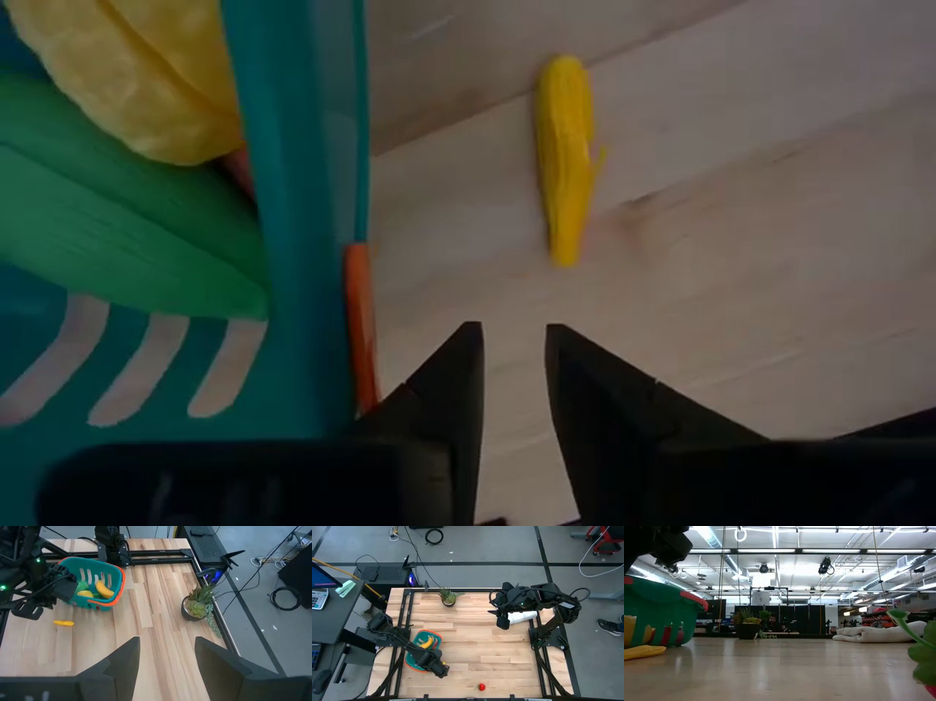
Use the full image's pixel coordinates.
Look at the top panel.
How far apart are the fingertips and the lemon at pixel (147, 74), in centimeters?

I'd put it at 10.5 cm.

